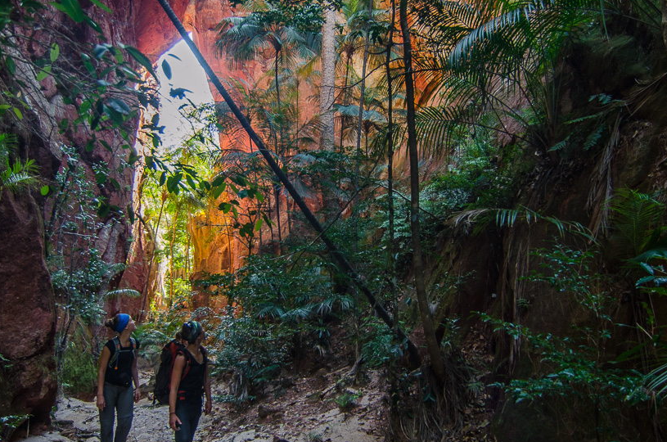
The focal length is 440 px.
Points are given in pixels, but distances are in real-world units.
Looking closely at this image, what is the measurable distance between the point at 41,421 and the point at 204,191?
4.76 meters

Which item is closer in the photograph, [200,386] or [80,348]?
[200,386]

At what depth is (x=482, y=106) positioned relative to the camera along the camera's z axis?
4.97m

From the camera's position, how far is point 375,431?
4.78m

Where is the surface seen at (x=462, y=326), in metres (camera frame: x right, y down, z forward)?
(1.63, 1.34, 5.58)

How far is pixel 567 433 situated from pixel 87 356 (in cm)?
899

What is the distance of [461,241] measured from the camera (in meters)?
6.26

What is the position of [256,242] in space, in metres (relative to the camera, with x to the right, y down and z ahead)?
(-3.42, 0.99, 19.45)

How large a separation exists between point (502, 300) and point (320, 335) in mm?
4043

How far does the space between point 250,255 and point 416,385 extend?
14.5ft

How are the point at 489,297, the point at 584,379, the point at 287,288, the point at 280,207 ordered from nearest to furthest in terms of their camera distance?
the point at 584,379, the point at 489,297, the point at 287,288, the point at 280,207

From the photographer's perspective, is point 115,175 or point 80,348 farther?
point 115,175

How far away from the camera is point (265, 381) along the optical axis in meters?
7.38

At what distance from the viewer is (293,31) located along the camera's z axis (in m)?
13.6

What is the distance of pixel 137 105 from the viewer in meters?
2.76

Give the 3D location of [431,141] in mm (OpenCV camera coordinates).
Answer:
(1180, -954, 5380)

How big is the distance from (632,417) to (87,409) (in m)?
7.48

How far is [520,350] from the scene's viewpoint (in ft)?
12.9

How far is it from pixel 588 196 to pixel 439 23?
91.6 inches

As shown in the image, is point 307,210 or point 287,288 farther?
point 287,288

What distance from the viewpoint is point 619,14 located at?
13.9 feet

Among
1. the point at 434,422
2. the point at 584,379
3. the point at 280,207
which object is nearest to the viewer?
the point at 584,379

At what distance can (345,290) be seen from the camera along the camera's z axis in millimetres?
8241
